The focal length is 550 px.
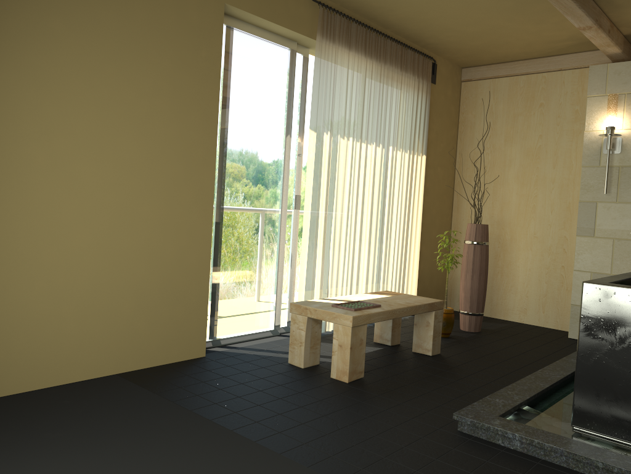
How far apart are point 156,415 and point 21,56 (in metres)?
1.85

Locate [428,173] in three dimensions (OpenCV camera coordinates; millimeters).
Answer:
(1161, -570, 5611)

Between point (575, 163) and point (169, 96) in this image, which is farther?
point (575, 163)

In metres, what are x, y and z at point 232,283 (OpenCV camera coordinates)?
(-0.60, 0.40, 3.98)

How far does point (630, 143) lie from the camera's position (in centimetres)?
461

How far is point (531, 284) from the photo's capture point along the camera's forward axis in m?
5.46

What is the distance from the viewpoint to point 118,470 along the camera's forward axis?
2.04 m

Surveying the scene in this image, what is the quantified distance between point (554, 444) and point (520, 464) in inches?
6.9

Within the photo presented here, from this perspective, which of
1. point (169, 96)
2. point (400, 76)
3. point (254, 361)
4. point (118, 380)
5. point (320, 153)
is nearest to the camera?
point (118, 380)

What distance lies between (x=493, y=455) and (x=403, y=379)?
40.5 inches

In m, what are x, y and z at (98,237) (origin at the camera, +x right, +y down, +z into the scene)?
(-1.20, 0.05, 3.02)

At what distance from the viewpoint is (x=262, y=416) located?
2.65m

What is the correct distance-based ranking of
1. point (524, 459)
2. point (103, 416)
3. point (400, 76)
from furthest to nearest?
point (400, 76)
point (103, 416)
point (524, 459)

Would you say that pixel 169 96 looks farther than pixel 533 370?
No

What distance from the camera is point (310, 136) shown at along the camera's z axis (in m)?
4.19

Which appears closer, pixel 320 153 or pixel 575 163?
pixel 320 153

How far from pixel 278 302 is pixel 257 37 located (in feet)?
6.61

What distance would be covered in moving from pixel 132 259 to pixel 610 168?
3.98m

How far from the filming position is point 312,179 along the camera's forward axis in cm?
422

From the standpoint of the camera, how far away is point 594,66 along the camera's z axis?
4805 millimetres

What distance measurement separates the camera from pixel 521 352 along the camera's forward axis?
4263 millimetres

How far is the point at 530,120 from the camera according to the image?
5.49 m

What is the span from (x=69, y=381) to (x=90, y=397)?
0.86 feet
